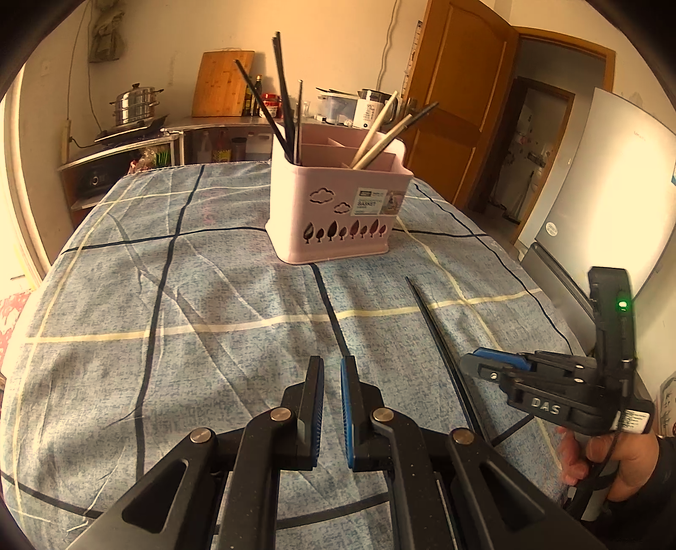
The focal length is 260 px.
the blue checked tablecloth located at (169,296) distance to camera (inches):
8.3
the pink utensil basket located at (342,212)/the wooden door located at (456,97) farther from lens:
wooden door
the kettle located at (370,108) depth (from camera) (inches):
40.6
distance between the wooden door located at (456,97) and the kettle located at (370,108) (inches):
25.5
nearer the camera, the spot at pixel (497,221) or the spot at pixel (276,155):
spot at pixel (276,155)
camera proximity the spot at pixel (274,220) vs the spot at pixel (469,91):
spot at pixel (274,220)
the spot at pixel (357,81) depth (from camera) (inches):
48.4
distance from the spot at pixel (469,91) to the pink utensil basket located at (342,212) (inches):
65.9
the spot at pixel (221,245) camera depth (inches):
11.0
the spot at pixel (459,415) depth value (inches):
7.2
